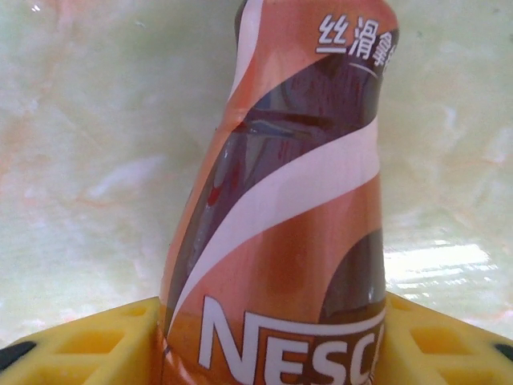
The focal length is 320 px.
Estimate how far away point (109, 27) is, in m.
0.099
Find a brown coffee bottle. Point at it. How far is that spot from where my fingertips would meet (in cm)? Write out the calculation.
Where the fingertips would meet: pixel (260, 290), depth ≈ 9.5 cm
Brown coffee bottle: pixel (280, 224), depth ≈ 5.9 cm
Forward = object depth − fingertip depth = 5.9 − 9.5 = -3.6 cm
Right of the fingertips ≈ 0.3 cm
Down from the fingertips ≈ -2.4 cm
Distance = √(forward² + right² + down²) = √((-3.6)² + 0.3² + (-2.4)²) = 4.3 cm
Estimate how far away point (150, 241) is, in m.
0.115
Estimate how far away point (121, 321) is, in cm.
7.2
